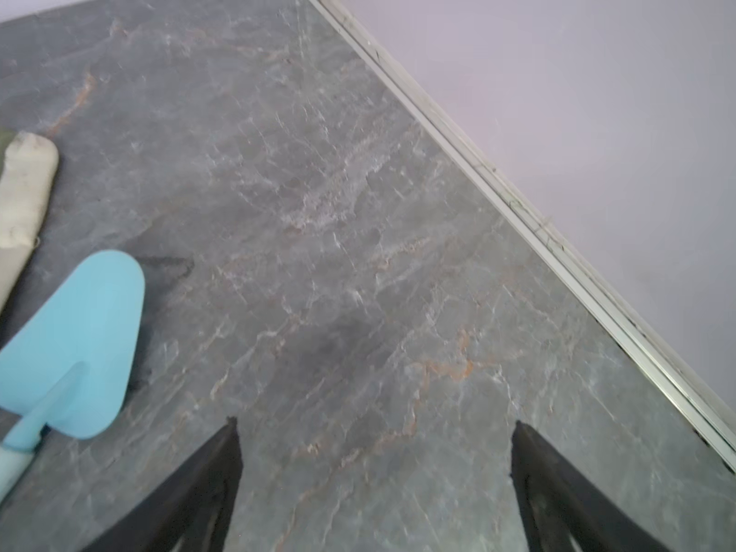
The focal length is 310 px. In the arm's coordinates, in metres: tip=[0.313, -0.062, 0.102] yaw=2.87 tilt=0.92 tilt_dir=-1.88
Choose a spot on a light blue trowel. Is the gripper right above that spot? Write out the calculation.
Light blue trowel: pixel (71, 344)
Where the gripper would land: (363, 435)
Gap right in the image ≈ -0.157 m
Gap up in the image ≈ 0.041 m
Image right, in the arm's axes = (cos(yaw), sin(yaw)) = (cos(2.87), sin(2.87)) = (-0.963, 0.268)
Image up, in the arm's axes = (-sin(yaw), cos(yaw)) = (-0.268, -0.963)
Move = gap right × image right + gap up × image up = -0.157 × (-0.963, 0.268) + 0.041 × (-0.268, -0.963) = (0.140, -0.082) m
Target = tip + move = (0.313, -0.062) + (0.140, -0.082) = (0.453, -0.144) m
Length of the move = √(0.140² + (-0.082)²) = 0.162 m
Lined up (within 0.02 m)? 0.162 ≥ 0.02, so no
